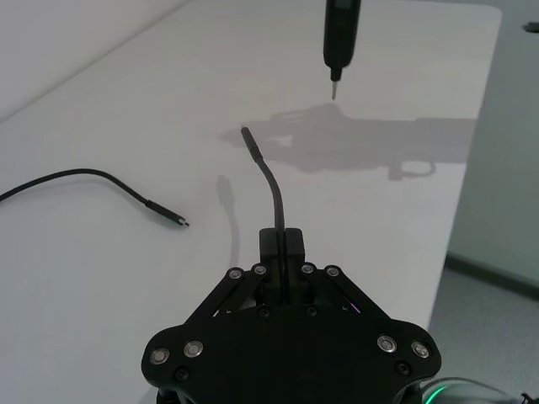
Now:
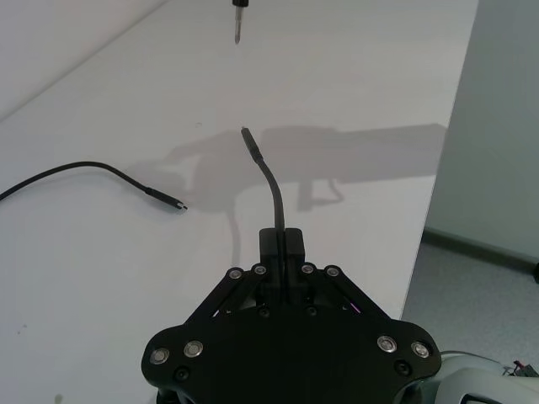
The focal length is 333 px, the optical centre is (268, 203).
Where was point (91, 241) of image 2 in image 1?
[84, 256]
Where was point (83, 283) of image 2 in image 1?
[72, 302]
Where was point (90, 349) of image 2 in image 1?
[73, 380]
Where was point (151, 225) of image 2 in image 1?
[149, 241]
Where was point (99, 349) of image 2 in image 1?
[84, 381]
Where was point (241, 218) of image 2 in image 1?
[246, 237]
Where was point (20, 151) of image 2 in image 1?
[18, 153]
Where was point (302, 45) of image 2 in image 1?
[316, 56]
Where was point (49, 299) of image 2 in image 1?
[33, 319]
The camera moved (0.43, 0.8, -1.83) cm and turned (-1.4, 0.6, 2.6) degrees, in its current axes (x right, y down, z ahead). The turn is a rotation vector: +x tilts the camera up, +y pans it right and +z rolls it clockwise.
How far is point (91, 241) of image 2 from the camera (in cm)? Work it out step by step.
Match in image 1: (84, 256)
Lens distortion: small
With the camera's turn undone = (84, 256) rotated by (1.4, -0.6, -2.6) degrees = (83, 256)
Parallax in y = 256 - 241 = 15 px
Pixels from centre = 256 - 203 = 53 px
Depth = (focal length * move down - pixels from centre * move ahead) / parallax = (333 * 0.8 - 53 * (-1.83)) / 15 = (266.4 - (-96.99)) / 15 = 363.39 / 15 = 24.2 cm
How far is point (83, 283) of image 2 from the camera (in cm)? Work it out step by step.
Match in image 1: (72, 302)
Lens distortion: small
With the camera's turn undone = (72, 302) rotated by (1.4, -0.6, -2.6) degrees = (73, 303)
Parallax in y = 303 - 283 = 20 px
Pixels from centre = 303 - 203 = 100 px
Depth = (focal length * move down - pixels from centre * move ahead) / parallax = (333 * 0.8 - 100 * (-1.83)) / 20 = (266.4 - (-183)) / 20 = 449.4 / 20 = 22.5 cm
